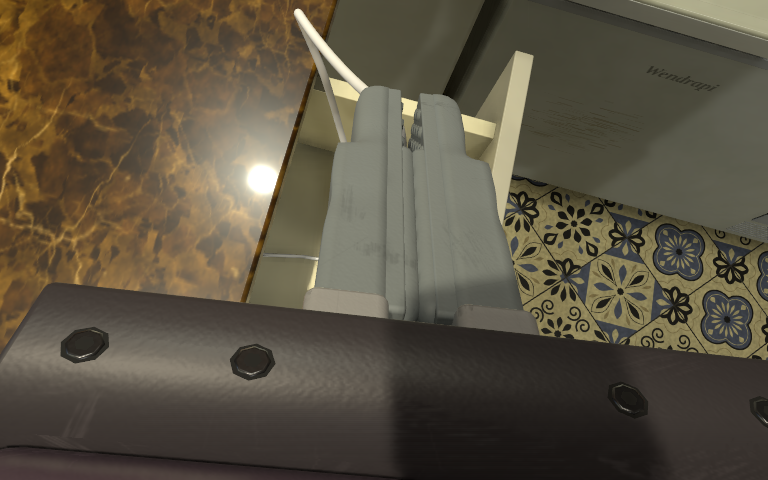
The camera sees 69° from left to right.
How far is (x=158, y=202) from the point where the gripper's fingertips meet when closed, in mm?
312

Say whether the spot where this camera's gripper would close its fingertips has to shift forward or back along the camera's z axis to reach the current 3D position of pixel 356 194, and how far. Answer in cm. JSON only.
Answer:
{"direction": "back", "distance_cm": 4.7}

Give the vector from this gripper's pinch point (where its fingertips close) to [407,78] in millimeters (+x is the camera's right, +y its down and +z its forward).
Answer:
(45, -311, 1030)

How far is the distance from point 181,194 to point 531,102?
87.9 cm

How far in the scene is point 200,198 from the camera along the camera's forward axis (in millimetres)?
418

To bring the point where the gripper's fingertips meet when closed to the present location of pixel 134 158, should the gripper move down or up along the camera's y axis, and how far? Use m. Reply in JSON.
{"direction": "up", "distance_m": 0.033}

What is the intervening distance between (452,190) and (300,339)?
0.054 metres

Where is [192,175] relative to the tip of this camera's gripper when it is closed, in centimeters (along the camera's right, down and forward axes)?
(-14.8, -2.1, 27.0)

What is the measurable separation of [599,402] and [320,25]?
0.453 m

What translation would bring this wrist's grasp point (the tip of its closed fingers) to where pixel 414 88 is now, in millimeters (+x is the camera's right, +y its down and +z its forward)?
(61, -298, 1060)

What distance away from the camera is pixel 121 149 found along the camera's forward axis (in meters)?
0.419

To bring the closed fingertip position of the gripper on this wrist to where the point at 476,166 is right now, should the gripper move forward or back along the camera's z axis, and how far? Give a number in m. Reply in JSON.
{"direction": "back", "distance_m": 0.033}

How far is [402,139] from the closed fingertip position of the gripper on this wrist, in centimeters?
2.6

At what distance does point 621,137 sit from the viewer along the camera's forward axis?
46.46 inches

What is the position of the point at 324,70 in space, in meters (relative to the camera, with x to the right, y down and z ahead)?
(-0.028, -0.080, 0.266)

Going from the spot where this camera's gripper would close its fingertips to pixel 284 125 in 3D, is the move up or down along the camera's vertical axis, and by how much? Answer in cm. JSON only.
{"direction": "up", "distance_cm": 6.2}

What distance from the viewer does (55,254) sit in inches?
15.56

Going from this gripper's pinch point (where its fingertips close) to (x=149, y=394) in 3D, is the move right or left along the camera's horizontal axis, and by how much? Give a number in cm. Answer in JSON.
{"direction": "left", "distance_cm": 2.8}

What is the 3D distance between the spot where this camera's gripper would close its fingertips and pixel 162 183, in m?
0.315

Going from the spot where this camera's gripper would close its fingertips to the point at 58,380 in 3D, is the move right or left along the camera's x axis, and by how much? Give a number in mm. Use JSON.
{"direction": "left", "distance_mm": 37}
